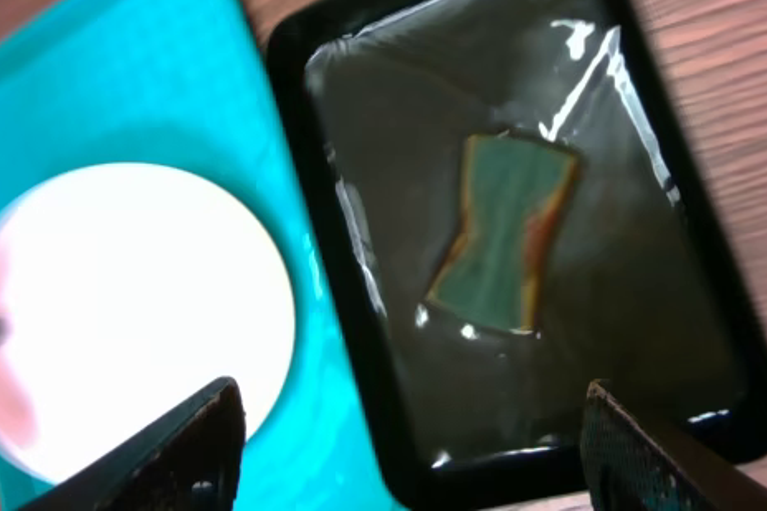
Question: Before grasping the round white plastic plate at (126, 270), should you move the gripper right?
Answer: no

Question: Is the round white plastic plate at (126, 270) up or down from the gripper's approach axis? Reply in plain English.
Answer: In the gripper's frame, the vertical direction toward the round white plastic plate at (126, 270) is down.

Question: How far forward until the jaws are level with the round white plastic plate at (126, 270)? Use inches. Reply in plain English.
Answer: The forward offset of the round white plastic plate at (126, 270) from the gripper's fingertips along the gripper's axis is 9.2 inches.

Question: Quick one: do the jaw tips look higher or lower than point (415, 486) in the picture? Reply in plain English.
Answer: In the picture, the jaw tips appear higher than point (415, 486).

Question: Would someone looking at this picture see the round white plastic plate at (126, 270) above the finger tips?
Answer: Yes.

